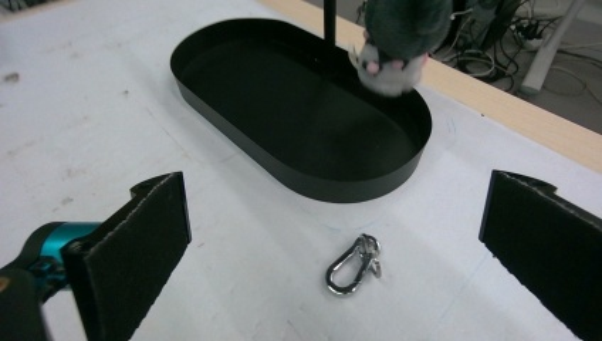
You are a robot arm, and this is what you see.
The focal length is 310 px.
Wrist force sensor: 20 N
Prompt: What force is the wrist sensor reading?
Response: The wrist force sensor reads 20 N.

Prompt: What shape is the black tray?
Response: A long oval with rounded ends

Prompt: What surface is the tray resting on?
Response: A white tabletop

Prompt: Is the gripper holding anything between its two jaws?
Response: No, the gripper is open and isn't holding anything.

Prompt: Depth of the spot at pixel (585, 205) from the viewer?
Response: 23.8 centimeters

